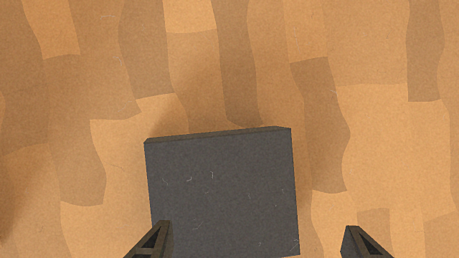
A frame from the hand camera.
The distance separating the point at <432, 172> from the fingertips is 13.8 cm.
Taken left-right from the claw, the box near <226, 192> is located 1.3 cm to the left.
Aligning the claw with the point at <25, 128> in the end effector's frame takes 11.3 cm to the left and 1.5 cm up.
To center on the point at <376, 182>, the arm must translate right.
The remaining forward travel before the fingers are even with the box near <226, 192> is 3.2 cm.
